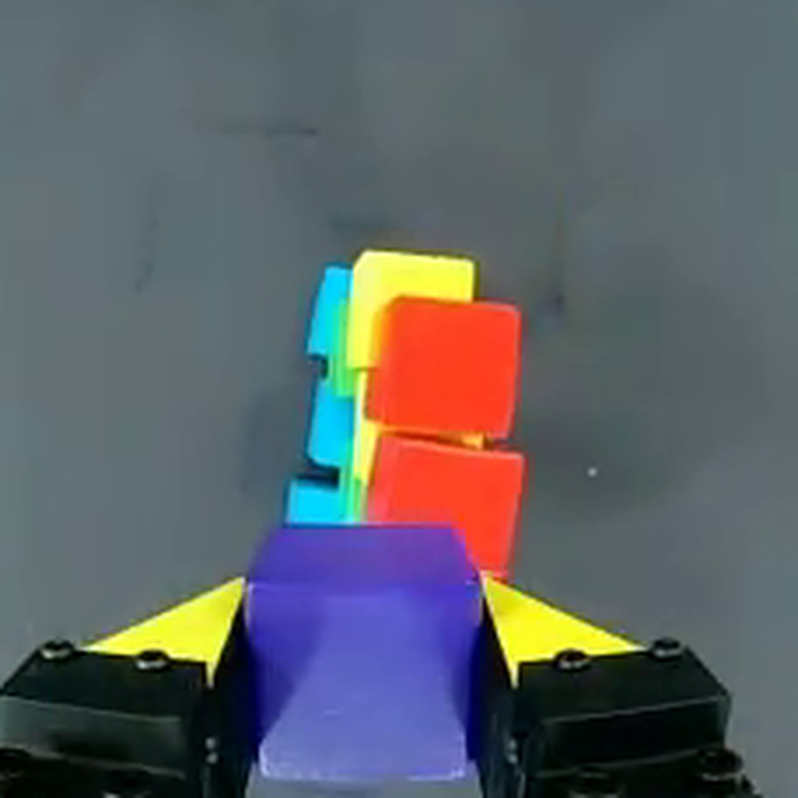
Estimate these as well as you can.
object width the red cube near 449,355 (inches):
1.2
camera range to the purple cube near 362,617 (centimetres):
8.3
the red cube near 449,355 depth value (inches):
6.5
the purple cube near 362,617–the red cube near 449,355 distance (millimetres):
88
